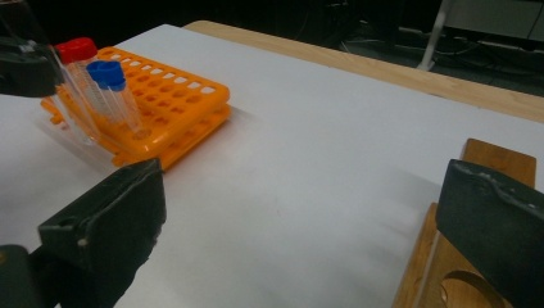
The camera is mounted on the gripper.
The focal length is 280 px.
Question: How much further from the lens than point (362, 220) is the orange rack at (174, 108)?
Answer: The orange rack at (174, 108) sits 0.054 metres further back.

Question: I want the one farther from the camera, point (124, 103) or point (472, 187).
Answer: I think point (124, 103).

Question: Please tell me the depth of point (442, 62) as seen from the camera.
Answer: I'd say 1.623 metres.

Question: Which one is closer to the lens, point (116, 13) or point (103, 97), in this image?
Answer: Point (103, 97), by the look of it.

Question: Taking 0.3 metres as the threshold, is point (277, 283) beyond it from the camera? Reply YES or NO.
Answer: NO

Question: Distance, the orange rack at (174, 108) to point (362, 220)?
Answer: Approximately 0.213 metres.

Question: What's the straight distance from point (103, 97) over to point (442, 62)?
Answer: My estimate is 1.858 metres.

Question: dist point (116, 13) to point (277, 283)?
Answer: Approximately 1.171 metres.

